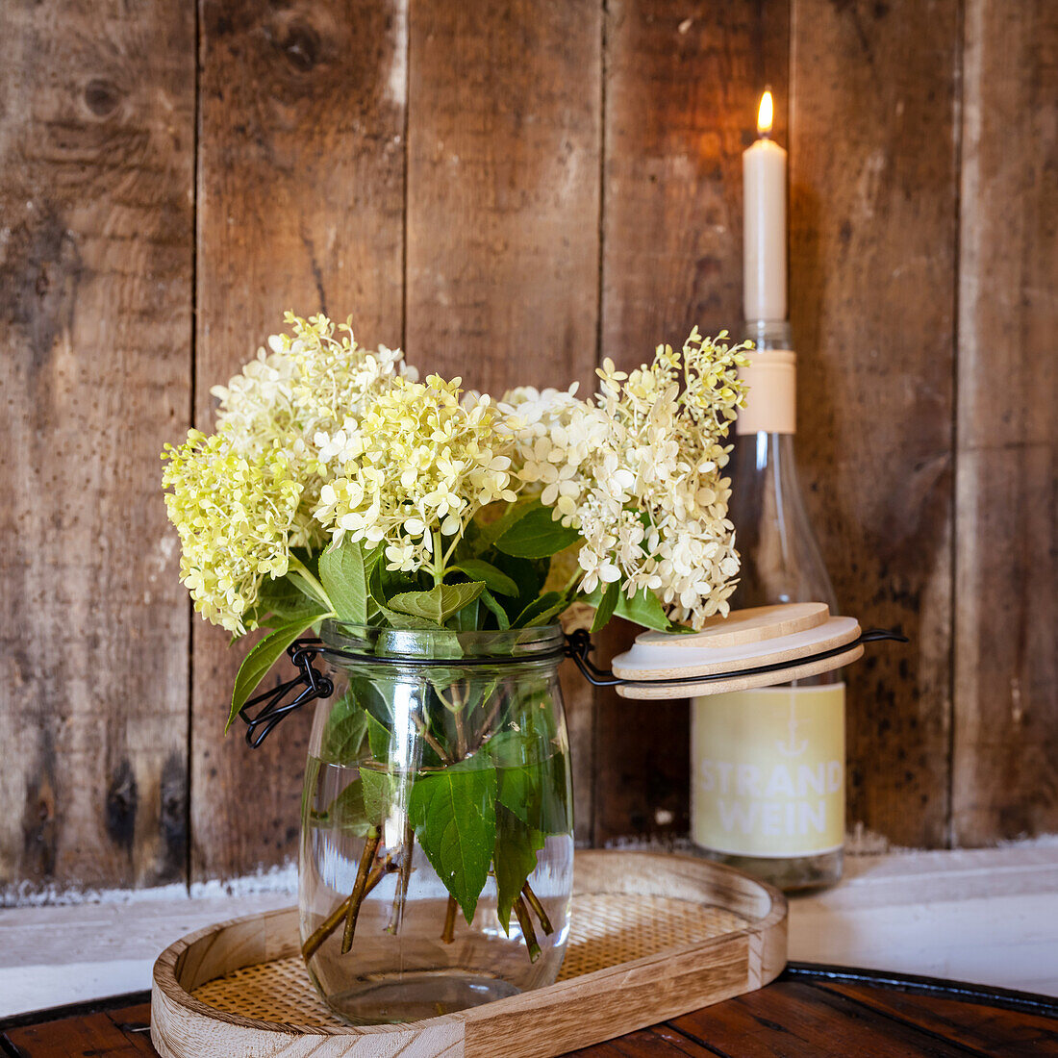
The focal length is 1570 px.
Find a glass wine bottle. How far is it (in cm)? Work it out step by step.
Position in the image: (789, 722)
Edges: (771, 320), (775, 884)
Span in pixels = √((775 - 771)² + (884 - 320)²) = 564 px
Physical span ≈ 32.1 cm
Distance = focal length × physical span / span in pixels = 1570 × 32.1 / 564 = 89.4 cm
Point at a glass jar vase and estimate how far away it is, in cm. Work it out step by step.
Position in the image: (435, 822)
Edges: (415, 1019), (454, 632)
Span in pixels = √((454 - 415)² + (1019 - 632)²) = 389 px
Physical span ≈ 17.4 cm
Distance = focal length × physical span / span in pixels = 1570 × 17.4 / 389 = 70.2 cm
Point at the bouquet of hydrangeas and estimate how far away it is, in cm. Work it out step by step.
Position in the image: (455, 503)
Edges: (171, 511), (726, 494)
Span in pixels = √((726 - 171)² + (511 - 494)²) = 555 px
Physical span ≈ 24.7 cm
Distance = focal length × physical span / span in pixels = 1570 × 24.7 / 555 = 69.9 cm
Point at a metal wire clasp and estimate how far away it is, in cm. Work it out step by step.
Position in the image: (281, 692)
Edges: (246, 743), (323, 647)
Span in pixels = √((323 - 246)² + (743 - 647)²) = 123 px
Physical span ≈ 5.7 cm
Distance = focal length × physical span / span in pixels = 1570 × 5.7 / 123 = 72.8 cm
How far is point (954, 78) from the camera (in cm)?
99.8
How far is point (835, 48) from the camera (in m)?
0.97
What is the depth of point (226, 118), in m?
0.89
